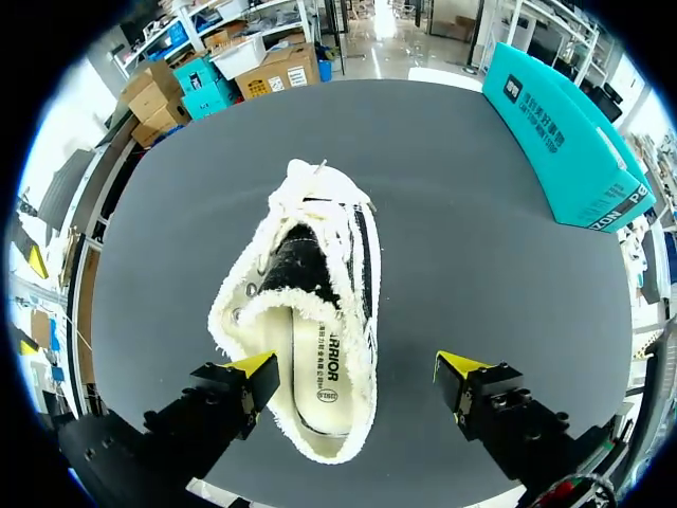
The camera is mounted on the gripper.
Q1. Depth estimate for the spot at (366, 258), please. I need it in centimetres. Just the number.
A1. 17.3

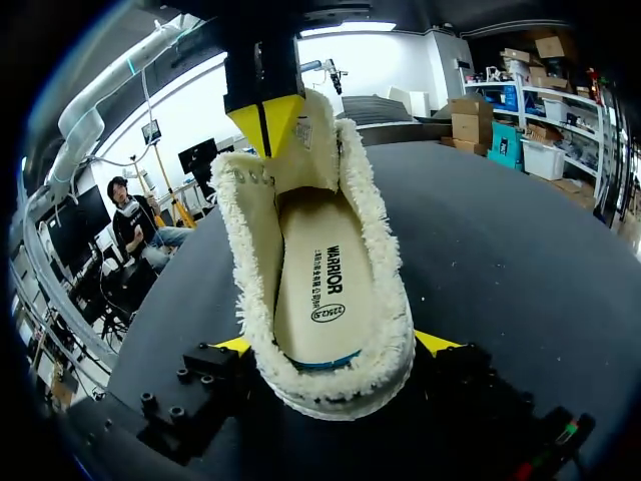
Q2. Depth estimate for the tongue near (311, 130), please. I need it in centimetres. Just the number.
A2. 11.9

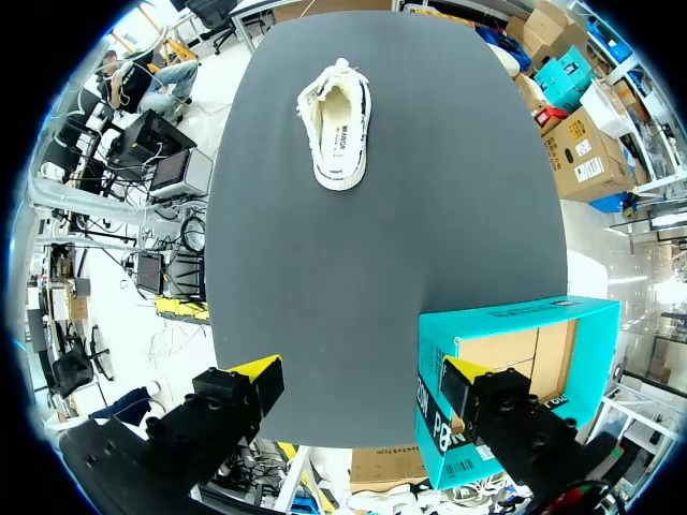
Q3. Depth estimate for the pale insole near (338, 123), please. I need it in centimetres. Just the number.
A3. 30.1

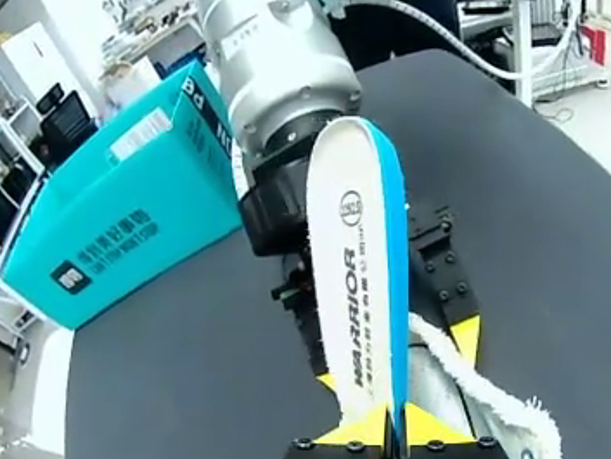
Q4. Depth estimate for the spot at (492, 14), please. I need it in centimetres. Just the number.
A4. 155.4

